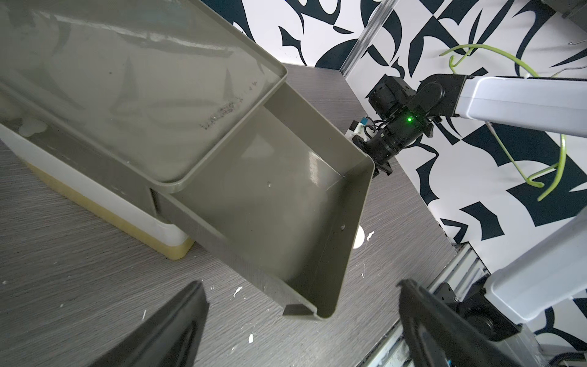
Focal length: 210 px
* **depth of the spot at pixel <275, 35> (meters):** 0.62
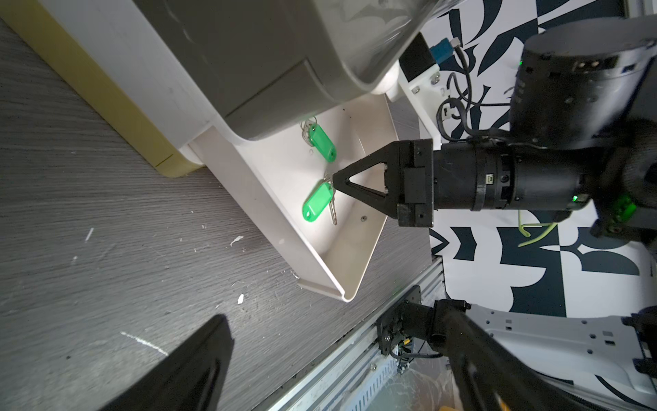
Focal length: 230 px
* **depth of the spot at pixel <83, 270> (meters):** 0.17
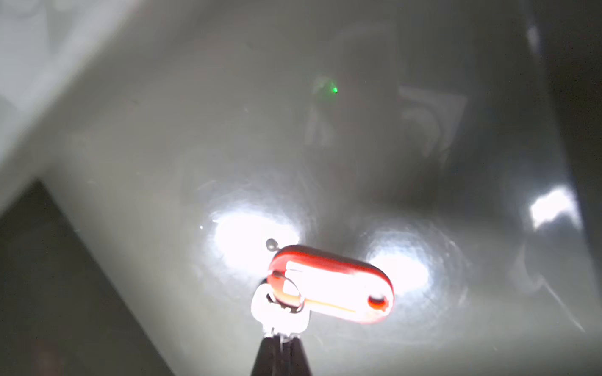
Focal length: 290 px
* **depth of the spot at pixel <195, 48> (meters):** 0.09
